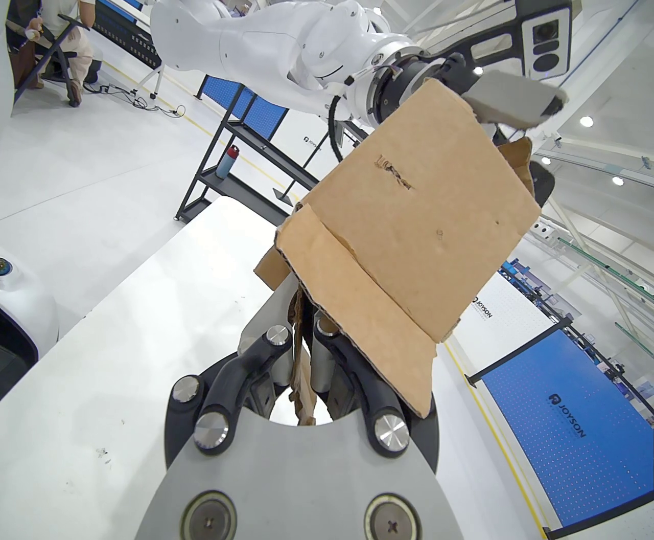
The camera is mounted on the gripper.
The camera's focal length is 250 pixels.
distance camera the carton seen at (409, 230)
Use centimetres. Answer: The depth is 10.3 centimetres.
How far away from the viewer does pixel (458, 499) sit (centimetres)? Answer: Around 131.3 centimetres.
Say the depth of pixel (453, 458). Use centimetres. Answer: That's 154.6 centimetres.
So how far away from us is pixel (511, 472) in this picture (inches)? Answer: Depth: 72.0 inches.
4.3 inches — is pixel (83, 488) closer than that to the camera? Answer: nope
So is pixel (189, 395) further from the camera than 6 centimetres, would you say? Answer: yep
